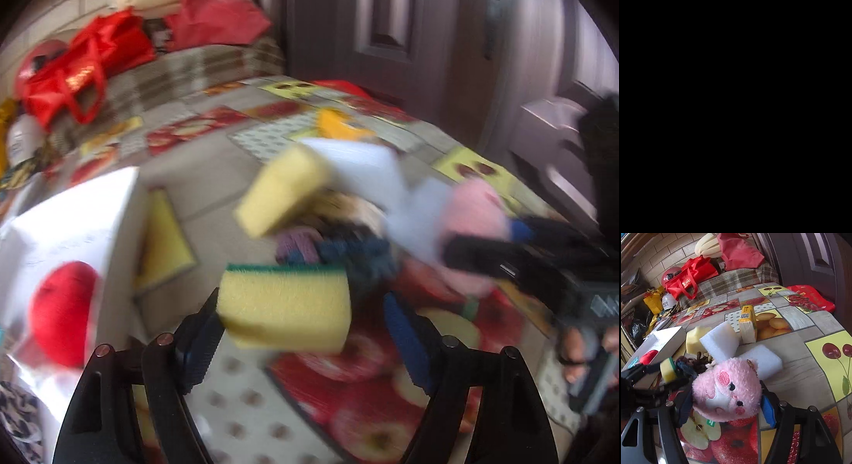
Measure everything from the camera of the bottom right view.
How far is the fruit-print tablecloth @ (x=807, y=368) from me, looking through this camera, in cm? 13.5 centimetres
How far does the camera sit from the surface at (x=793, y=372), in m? 0.140 metres
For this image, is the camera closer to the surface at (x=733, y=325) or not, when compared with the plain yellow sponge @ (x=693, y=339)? No
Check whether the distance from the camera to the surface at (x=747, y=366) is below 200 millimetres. Yes
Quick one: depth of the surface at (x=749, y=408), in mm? 85 millimetres
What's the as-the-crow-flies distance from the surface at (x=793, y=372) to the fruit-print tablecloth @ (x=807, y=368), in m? 0.024 metres
